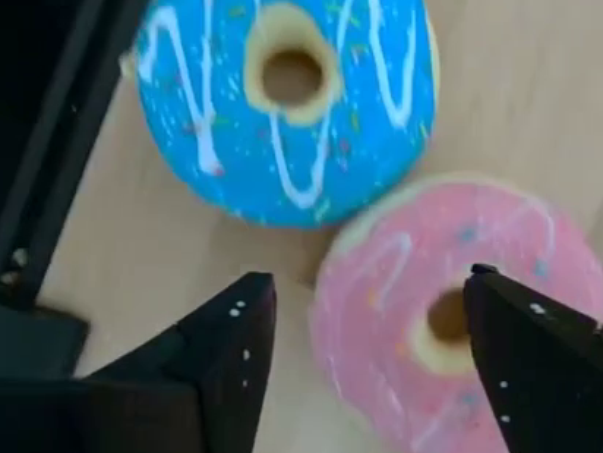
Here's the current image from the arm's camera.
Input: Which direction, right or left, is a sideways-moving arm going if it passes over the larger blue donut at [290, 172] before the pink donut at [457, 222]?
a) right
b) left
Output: a) right
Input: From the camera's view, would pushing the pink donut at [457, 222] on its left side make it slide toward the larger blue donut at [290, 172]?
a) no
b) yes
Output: a) no
